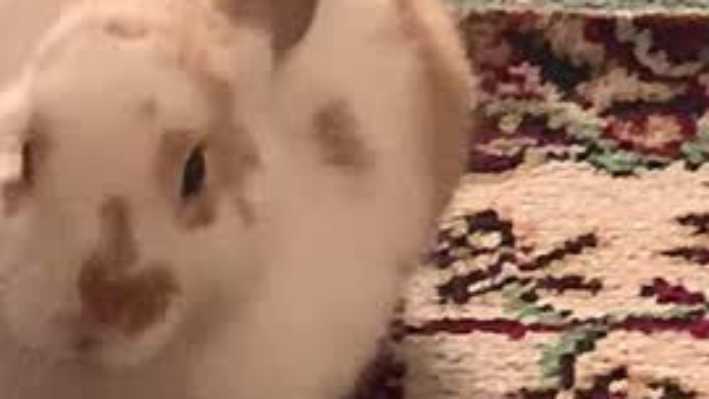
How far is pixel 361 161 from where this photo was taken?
1.29 meters

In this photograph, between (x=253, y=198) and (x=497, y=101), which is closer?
(x=253, y=198)

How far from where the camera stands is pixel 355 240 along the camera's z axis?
4.22 feet

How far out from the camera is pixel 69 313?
1145mm

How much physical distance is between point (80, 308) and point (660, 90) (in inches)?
21.2

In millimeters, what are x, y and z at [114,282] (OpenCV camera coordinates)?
(-96, 33, 1138)

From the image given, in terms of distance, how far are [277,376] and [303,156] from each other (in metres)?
0.10

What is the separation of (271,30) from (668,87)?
0.42m

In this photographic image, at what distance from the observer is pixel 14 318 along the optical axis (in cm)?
117

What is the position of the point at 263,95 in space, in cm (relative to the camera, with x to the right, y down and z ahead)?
(-4, -5, 124)

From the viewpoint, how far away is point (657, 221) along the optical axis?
4.90 ft

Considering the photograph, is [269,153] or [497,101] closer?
[269,153]

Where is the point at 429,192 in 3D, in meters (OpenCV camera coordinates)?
(0.04, 0.00, 1.36)

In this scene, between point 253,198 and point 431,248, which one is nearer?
point 253,198

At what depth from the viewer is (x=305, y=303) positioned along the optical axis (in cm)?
126

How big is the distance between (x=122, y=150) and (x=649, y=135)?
1.62ft

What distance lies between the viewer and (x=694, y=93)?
1.59m

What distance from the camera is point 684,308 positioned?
1.44m

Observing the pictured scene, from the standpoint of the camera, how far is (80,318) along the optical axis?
1146mm

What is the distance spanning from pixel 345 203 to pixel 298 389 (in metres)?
0.09

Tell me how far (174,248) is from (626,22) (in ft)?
1.78
